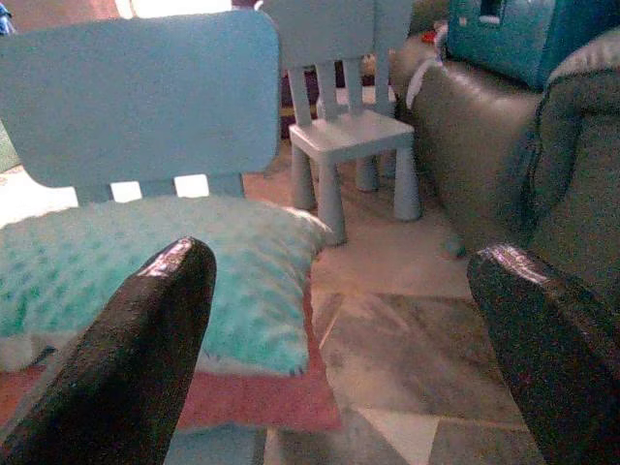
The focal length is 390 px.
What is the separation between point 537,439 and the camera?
0.254 feet

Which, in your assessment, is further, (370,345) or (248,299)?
(370,345)

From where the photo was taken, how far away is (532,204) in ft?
2.139

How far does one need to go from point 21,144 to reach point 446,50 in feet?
3.610

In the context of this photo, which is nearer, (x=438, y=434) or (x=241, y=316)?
(x=241, y=316)

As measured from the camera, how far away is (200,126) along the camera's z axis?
1.640 feet

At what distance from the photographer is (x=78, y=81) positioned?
490mm

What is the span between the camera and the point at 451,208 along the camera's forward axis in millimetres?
1023

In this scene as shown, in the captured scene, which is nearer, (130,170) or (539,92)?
(130,170)

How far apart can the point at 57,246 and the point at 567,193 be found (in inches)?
25.78

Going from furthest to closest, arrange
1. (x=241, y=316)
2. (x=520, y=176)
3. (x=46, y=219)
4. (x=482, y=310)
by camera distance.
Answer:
(x=520, y=176) → (x=46, y=219) → (x=241, y=316) → (x=482, y=310)

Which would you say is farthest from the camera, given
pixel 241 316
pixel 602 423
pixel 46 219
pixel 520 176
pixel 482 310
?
pixel 520 176

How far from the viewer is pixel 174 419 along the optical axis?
0.251 ft

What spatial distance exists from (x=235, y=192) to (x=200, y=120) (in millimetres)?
102

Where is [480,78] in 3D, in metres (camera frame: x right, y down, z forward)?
(0.374, -0.326, 0.857)

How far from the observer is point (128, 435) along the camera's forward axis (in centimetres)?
6.1

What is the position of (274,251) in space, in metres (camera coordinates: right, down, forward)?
(-0.032, 0.021, 0.359)

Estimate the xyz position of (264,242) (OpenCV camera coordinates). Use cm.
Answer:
(-4.1, 1.3, 36.4)

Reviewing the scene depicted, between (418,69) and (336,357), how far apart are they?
3.022 ft

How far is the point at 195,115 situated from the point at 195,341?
0.456 metres

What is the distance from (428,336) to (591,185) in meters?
0.473

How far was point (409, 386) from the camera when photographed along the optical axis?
0.783m

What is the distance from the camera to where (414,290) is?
100.7cm
